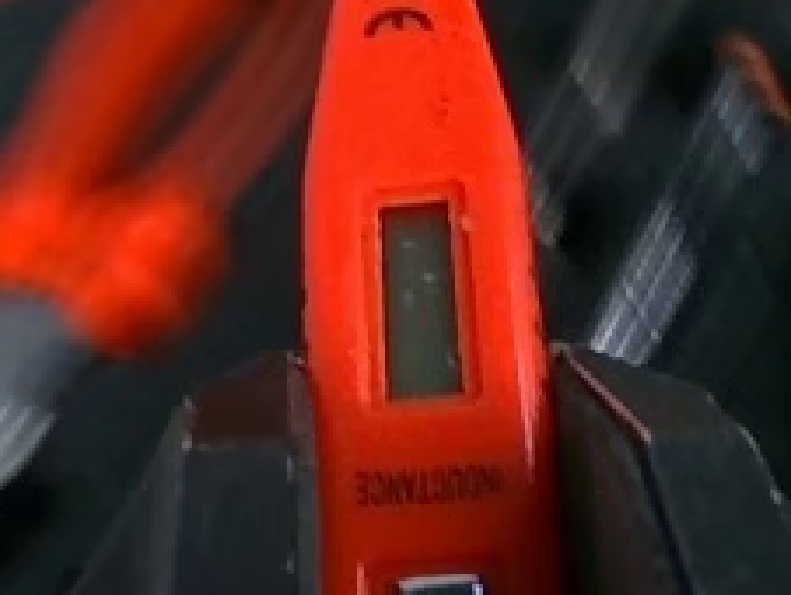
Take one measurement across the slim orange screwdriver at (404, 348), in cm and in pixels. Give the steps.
True size ≈ 1.5 cm
Edges: (305, 352), (543, 344)
Apparent size = sqrt((543 - 305)^2 + (352 - 344)^2) = 238 px
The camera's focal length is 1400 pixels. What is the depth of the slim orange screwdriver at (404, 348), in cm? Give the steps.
Distance from the camera = focal length * true size / apparent size = 1400 * 1.5 / 238 = 8.8 cm
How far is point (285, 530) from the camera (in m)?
0.071
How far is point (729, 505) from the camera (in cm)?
7.2
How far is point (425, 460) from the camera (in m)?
0.086
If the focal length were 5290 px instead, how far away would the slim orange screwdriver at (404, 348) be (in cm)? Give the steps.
Distance from the camera = focal length * true size / apparent size = 5290 * 1.5 / 238 = 33.3 cm
